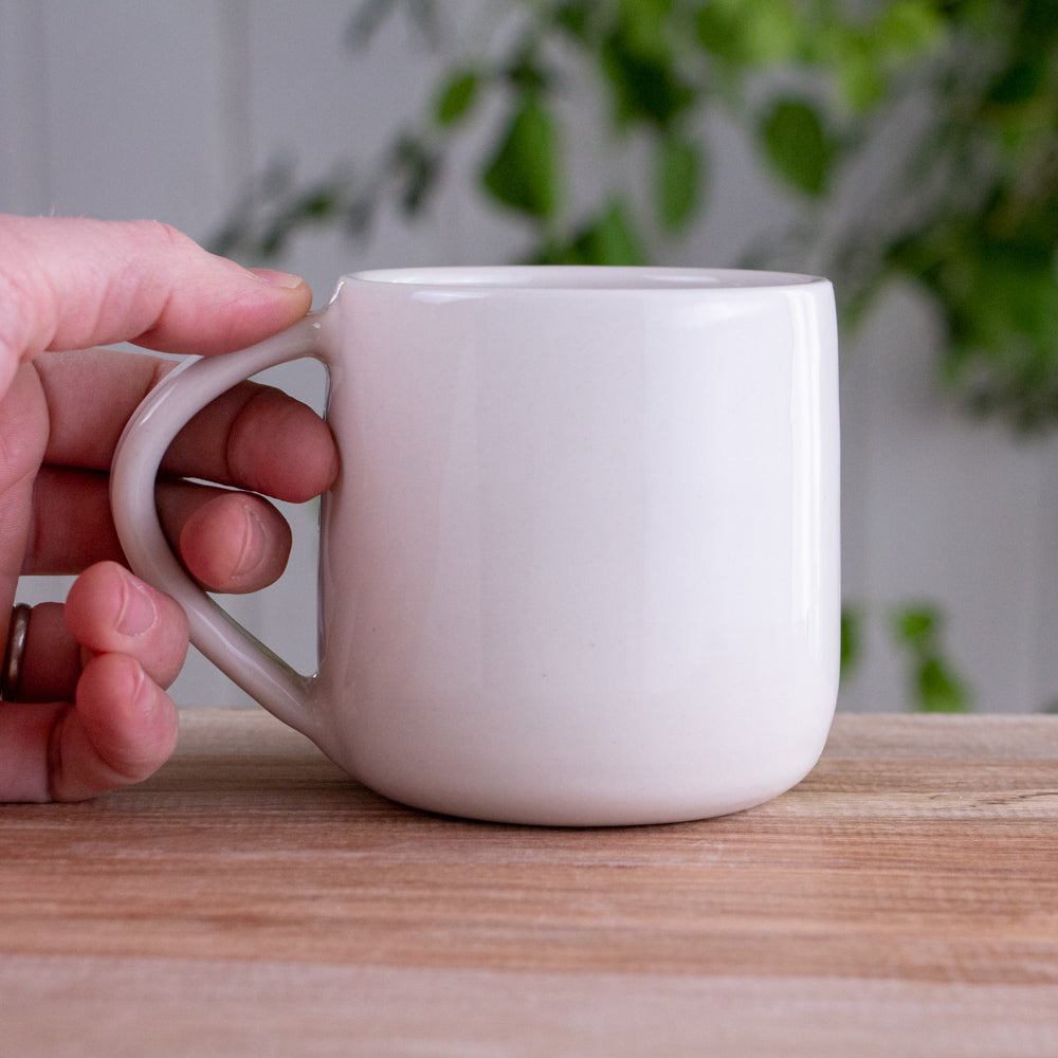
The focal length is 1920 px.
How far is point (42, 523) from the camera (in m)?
0.375
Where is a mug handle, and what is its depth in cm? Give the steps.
Location: (148, 526)
Endpoints: (186, 361), (285, 723)
Span in pixels = √((285 - 186)² + (723 - 361)²) = 375 px
Real span ≈ 6.5 cm
Depth = focal length · real span / span in pixels = 1920 · 6.5 / 375 = 33.3 cm
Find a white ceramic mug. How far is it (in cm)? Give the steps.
Location: (551, 537)
Endpoints: (112, 500), (837, 559)
Span in pixels = √((837 - 112)² + (559 - 500)²) = 727 px
Real span ≈ 11.9 cm
Depth = focal length · real span / span in pixels = 1920 · 11.9 / 727 = 31.4 cm
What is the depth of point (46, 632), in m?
0.365
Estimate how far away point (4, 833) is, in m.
0.326
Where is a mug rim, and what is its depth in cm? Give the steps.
Location: (580, 277)
Endpoints: (343, 277), (825, 281)
Span in pixels = √((825 - 343)² + (281 - 277)²) = 482 px
Real span ≈ 9.3 cm
Depth = focal length · real span / span in pixels = 1920 · 9.3 / 482 = 37.0 cm
